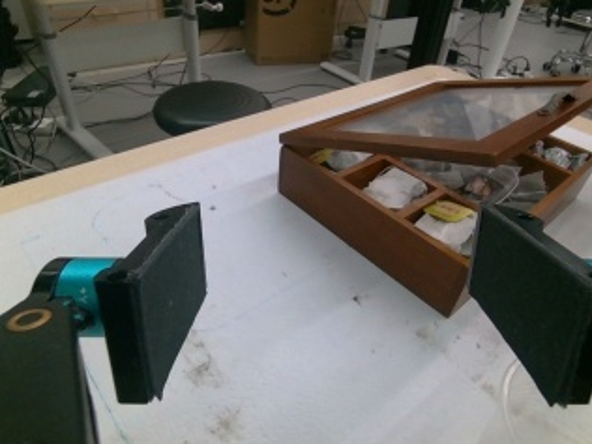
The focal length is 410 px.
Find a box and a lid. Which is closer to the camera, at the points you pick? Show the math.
Box: pixel (289, 27), depth ≈ 249.1 cm
Lid: pixel (469, 122), depth ≈ 33.1 cm
Comparison: 33.1 < 249.1
Closer to the camera: lid
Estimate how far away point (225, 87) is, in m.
1.166
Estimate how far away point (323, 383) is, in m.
0.245
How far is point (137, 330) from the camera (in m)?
0.072
